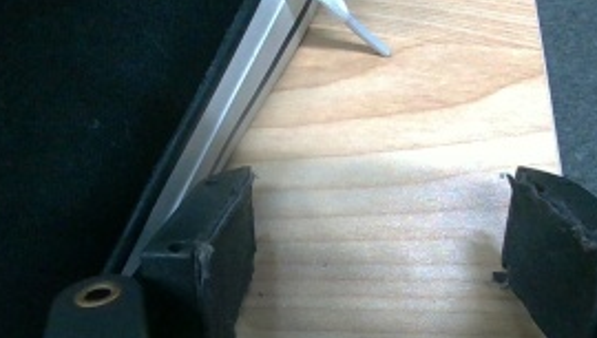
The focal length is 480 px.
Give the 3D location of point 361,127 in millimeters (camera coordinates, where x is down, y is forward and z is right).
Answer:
(-11, 130, 17)

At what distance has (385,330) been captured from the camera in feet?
0.342

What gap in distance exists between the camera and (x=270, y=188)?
123 millimetres

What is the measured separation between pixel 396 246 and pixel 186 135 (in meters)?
0.054

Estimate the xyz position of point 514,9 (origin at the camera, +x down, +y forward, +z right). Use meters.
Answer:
(-0.050, 0.148, 0.068)

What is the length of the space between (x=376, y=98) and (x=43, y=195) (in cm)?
8.7

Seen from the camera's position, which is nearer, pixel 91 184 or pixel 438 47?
pixel 91 184

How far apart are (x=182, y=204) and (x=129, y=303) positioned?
0.024m

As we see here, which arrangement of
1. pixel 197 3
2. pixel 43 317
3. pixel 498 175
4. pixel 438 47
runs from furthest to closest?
pixel 438 47
pixel 498 175
pixel 197 3
pixel 43 317

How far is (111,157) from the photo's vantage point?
85 mm

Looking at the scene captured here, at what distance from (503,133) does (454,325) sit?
0.175 feet

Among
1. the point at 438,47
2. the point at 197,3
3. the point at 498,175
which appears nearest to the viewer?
the point at 197,3

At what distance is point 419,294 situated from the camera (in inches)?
4.22

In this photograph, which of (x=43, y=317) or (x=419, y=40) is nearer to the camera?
(x=43, y=317)

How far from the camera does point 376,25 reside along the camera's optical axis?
0.485 ft

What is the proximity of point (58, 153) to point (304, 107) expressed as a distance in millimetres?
70

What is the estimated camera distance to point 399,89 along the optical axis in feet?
0.443

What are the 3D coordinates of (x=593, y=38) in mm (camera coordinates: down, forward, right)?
(-266, 941, 602)

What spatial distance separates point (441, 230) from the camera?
0.114 meters

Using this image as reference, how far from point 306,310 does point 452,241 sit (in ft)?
0.125

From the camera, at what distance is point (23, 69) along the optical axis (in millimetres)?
72

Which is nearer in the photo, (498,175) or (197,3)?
(197,3)

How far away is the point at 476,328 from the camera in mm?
103
